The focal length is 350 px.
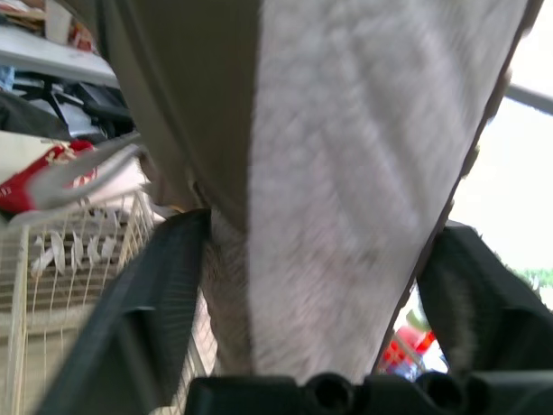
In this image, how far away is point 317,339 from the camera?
84 mm

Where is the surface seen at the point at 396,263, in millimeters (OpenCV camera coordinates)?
(28, 13, 81)

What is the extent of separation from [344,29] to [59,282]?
36.1 cm

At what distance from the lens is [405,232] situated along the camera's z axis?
0.077 metres

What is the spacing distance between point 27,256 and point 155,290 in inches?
13.51

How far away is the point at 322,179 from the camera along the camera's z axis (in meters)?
0.068

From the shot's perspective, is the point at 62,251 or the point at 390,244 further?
the point at 62,251

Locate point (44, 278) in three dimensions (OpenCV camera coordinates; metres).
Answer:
(-0.216, 0.066, 0.323)

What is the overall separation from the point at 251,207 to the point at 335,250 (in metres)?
0.021

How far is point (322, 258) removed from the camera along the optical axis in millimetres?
75

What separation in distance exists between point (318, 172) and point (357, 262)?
24 mm

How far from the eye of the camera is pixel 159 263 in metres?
0.071

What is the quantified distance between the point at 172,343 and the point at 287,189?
38 mm

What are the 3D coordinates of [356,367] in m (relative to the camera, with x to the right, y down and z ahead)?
(0.022, 0.043, 0.093)

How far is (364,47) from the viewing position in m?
0.064

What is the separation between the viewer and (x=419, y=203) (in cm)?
7.4

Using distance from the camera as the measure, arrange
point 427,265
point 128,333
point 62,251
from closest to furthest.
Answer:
1. point 128,333
2. point 427,265
3. point 62,251

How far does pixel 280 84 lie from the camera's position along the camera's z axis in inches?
2.59

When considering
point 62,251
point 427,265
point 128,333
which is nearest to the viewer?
point 128,333

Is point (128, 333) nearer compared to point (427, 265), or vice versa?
point (128, 333)

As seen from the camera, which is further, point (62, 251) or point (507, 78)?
point (62, 251)

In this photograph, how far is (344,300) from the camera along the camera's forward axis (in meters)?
0.082

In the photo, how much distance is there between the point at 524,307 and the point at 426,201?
0.026m
